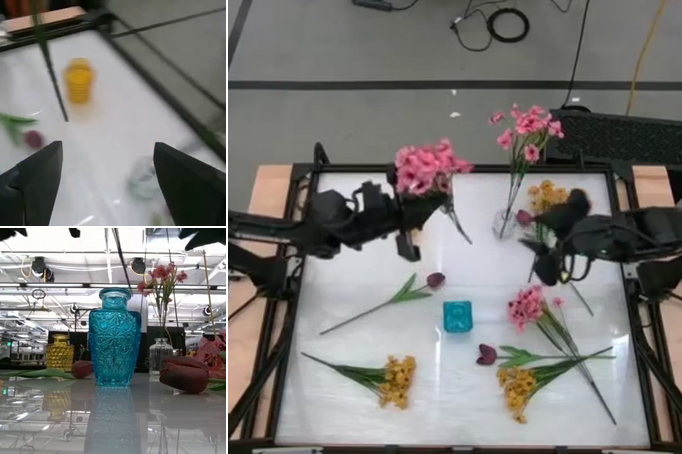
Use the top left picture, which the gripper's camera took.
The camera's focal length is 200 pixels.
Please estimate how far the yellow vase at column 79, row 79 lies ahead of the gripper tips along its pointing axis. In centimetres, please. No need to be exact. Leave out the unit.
35

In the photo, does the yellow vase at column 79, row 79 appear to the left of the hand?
yes

